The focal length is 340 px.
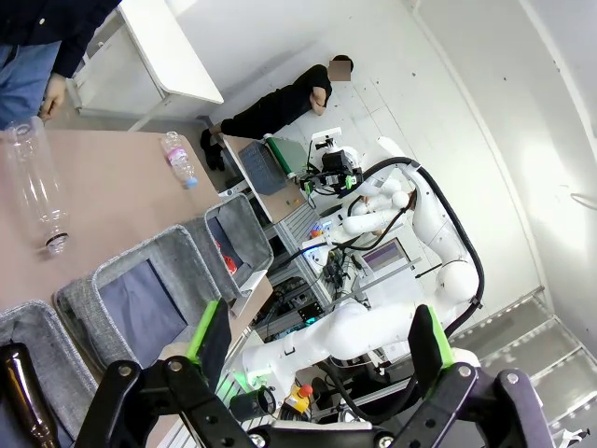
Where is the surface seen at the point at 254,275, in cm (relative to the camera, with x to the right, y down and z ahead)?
(-11.9, 12.6, 90.1)

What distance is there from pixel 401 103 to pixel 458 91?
602 mm

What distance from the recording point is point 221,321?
5.19 inches

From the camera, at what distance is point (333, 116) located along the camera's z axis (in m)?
3.192

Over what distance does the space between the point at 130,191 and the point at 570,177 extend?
2.728 meters

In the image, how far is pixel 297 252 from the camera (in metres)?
1.886

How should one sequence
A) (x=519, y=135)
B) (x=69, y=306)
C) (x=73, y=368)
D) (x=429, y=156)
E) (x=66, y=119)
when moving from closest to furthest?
(x=73, y=368) < (x=69, y=306) < (x=66, y=119) < (x=519, y=135) < (x=429, y=156)

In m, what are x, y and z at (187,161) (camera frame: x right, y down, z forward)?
(-0.312, -0.188, 0.902)

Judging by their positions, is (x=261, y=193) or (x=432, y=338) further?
(x=261, y=193)

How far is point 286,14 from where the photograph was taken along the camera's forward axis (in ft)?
7.314

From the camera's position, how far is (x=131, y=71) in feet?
5.245

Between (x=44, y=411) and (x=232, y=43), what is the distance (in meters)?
2.574

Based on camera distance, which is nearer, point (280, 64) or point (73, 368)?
point (73, 368)

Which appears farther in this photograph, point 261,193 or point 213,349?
point 261,193

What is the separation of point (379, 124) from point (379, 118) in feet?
0.213

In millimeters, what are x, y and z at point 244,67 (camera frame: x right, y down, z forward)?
(-480, -1449, 2783)

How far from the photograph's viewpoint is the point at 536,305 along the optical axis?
3012mm

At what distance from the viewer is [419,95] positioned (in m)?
2.980

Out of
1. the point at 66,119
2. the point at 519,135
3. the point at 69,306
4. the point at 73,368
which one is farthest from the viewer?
the point at 519,135

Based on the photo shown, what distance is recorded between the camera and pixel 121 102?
6.030ft

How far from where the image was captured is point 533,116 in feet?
6.774

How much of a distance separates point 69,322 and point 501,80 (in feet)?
9.969

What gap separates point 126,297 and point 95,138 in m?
0.377
